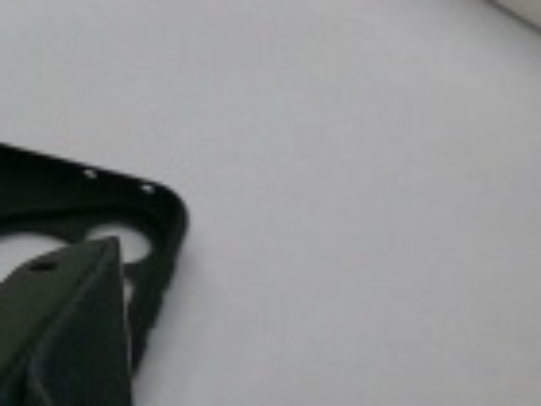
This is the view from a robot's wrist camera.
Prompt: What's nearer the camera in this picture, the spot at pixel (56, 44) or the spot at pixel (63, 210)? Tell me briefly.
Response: The spot at pixel (63, 210) is nearer.

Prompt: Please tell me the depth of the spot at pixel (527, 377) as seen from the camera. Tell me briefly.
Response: The depth is 23.3 cm.

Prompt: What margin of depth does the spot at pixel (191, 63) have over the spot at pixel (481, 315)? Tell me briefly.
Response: 7.2 cm farther.

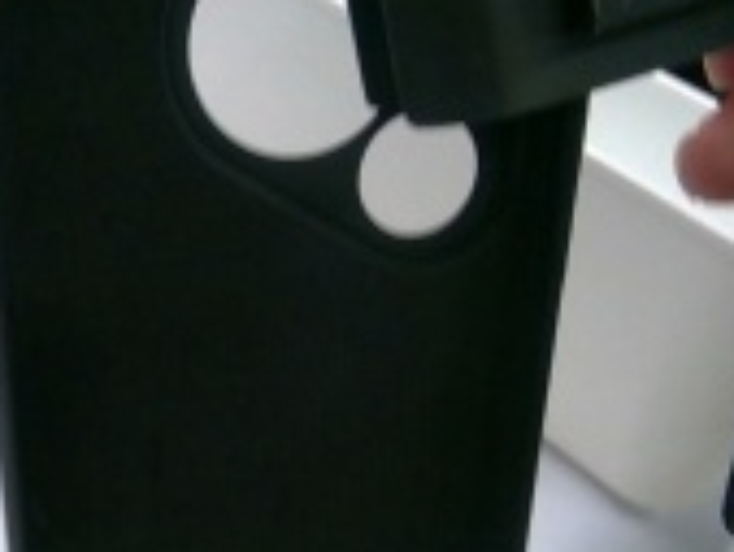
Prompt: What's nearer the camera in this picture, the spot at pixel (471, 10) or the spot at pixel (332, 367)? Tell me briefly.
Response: The spot at pixel (471, 10) is nearer.

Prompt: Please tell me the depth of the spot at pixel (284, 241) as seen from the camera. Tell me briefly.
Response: The depth is 10.3 cm.

